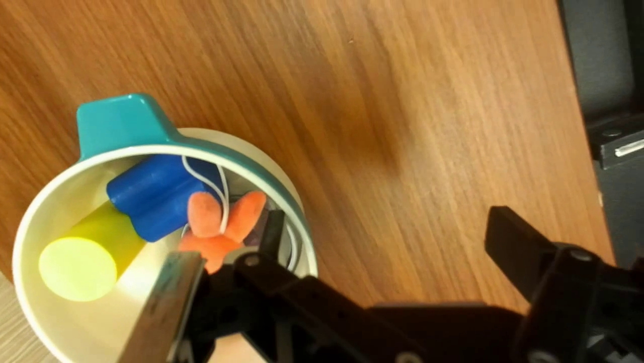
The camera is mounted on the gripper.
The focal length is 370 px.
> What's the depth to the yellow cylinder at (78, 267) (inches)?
I'd say 5.7 inches.
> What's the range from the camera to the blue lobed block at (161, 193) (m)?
That's 0.163 meters.
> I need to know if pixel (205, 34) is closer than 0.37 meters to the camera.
Yes
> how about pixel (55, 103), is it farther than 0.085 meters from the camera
Yes
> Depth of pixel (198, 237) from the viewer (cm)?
The depth is 16.3 centimeters.
